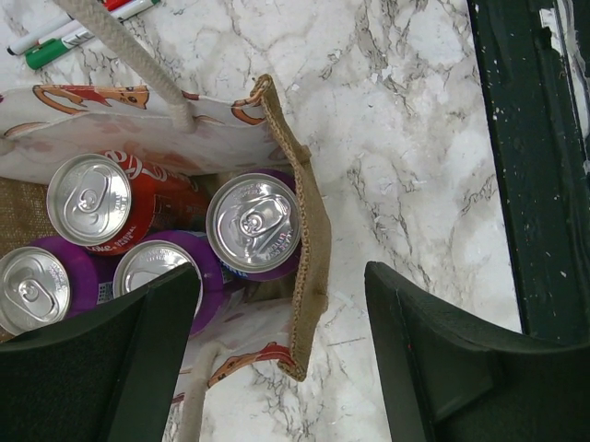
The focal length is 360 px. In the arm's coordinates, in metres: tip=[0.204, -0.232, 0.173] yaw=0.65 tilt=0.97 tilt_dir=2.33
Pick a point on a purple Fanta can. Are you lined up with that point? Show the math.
Purple Fanta can: at (253, 214)
Spot straight below the gripper: (298, 267)
Error right in the image ~ -0.023 m
Error up in the image ~ 0.029 m
Image right, in the arm's axes = (cos(yaw), sin(yaw)) = (cos(0.65), sin(0.65)) = (0.796, 0.605)
Image up, in the arm's axes = (-sin(yaw), cos(yaw)) = (-0.605, 0.796)
Move = error right * image right + error up * image up = -0.023 * (0.796, 0.605) + 0.029 * (-0.605, 0.796) = (-0.036, 0.009) m
Goal = tip + move = (0.204, -0.232) + (-0.036, 0.009) = (0.168, -0.223) m
Length of the move = sqrt((-0.036)**2 + 0.009**2) = 0.037 m
Lined up (within 0.02 m)? 0.037 >= 0.02, so no
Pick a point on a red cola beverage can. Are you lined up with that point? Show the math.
Red cola beverage can: at (109, 198)
Spot straight below the gripper: (298, 267)
Error right in the image ~ -0.108 m
Error up in the image ~ 0.040 m
Image right, in the arm's axes = (cos(yaw), sin(yaw)) = (cos(0.65), sin(0.65)) = (0.796, 0.605)
Image up, in the arm's axes = (-sin(yaw), cos(yaw)) = (-0.605, 0.796)
Move = error right * image right + error up * image up = -0.108 * (0.796, 0.605) + 0.040 * (-0.605, 0.796) = (-0.110, -0.033) m
Goal = tip + move = (0.204, -0.232) + (-0.110, -0.033) = (0.094, -0.265) m
Length of the move = sqrt((-0.110)**2 + (-0.033)**2) = 0.115 m
Lined up (within 0.02 m)? 0.115 >= 0.02, so no
